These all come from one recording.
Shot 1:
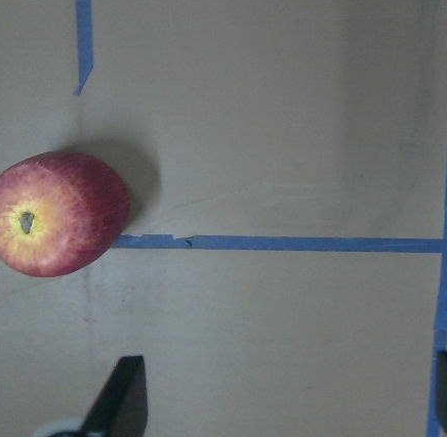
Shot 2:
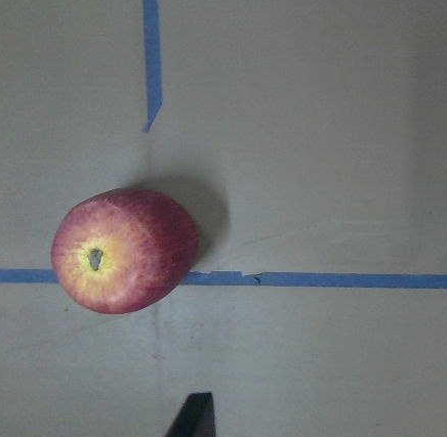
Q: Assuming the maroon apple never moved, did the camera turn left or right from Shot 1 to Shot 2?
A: Left
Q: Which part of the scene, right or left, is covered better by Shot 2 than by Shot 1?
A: Left
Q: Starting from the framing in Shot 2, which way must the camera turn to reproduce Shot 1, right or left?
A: Right
